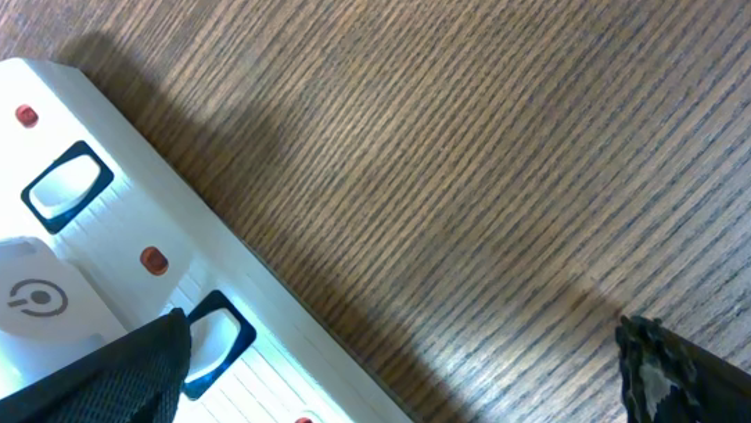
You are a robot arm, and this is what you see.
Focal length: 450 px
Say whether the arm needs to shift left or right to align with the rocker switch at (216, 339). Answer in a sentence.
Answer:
Relative to the gripper, the rocker switch at (216, 339) is on the left.
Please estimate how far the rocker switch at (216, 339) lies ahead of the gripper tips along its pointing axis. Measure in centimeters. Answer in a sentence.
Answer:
In the gripper's forward direction, the gap from the tips to the rocker switch at (216, 339) measures 0.6 cm.
